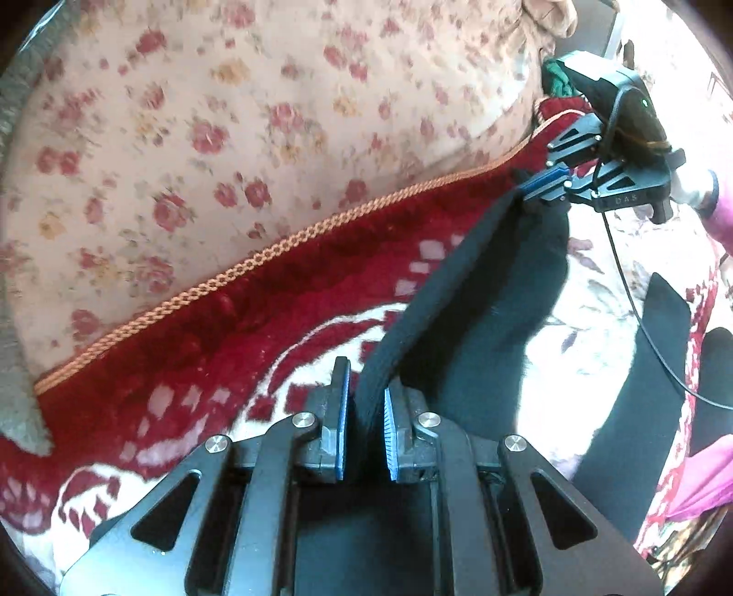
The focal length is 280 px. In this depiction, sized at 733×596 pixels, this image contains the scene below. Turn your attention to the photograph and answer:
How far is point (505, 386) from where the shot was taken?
161 millimetres

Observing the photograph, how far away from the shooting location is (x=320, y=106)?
0.628 ft

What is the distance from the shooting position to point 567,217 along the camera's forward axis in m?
0.305

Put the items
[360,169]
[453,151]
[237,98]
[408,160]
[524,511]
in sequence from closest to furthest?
[524,511]
[237,98]
[360,169]
[408,160]
[453,151]

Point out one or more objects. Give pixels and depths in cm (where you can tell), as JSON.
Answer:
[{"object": "floral-covered cushion", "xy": [275, 114], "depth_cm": 17.5}, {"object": "pink sleeve", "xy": [715, 206]}]

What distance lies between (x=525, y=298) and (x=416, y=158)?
0.583ft

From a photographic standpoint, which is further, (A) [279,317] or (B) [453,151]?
(B) [453,151]

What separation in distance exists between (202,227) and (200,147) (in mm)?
59

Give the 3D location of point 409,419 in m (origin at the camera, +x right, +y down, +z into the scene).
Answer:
(0.015, 0.037, 0.082)

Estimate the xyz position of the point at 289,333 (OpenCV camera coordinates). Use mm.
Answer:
(-54, 24, 200)

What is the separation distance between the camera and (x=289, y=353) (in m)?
0.190

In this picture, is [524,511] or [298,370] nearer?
[524,511]

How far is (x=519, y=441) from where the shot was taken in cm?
6.6

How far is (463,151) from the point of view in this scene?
1.005 ft

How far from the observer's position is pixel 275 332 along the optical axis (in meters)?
0.200

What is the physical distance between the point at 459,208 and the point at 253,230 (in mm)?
223

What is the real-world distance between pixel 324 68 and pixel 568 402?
330mm

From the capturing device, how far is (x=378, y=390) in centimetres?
9.9
